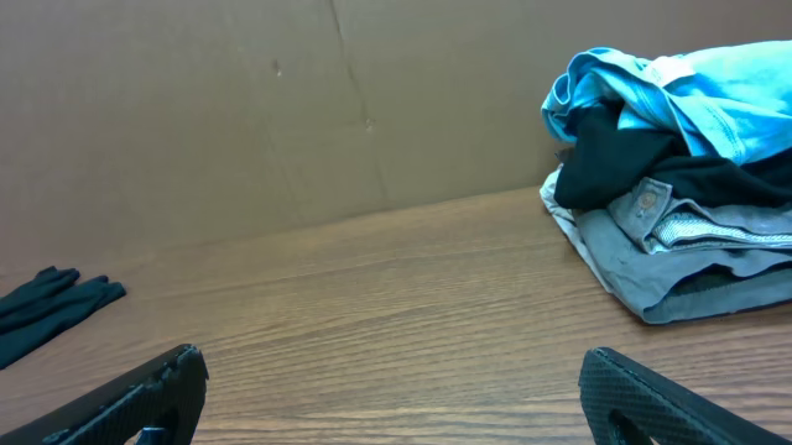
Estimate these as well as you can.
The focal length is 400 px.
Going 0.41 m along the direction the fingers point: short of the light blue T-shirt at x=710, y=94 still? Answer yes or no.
No
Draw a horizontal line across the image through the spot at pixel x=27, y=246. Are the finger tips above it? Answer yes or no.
No
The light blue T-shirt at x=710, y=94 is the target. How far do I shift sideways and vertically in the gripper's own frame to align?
0.264 m to the right, 0.029 m up
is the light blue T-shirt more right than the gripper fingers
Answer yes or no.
Yes
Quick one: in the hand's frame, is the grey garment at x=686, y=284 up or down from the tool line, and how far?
0.099 m down
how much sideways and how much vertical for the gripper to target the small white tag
0.234 m to the right, 0.048 m up
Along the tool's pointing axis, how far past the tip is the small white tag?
About 0.296 m
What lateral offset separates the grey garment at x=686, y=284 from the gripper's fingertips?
0.222 m to the right
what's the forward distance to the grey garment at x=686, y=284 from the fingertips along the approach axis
About 0.185 m
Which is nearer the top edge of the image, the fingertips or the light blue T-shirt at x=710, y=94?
The light blue T-shirt at x=710, y=94
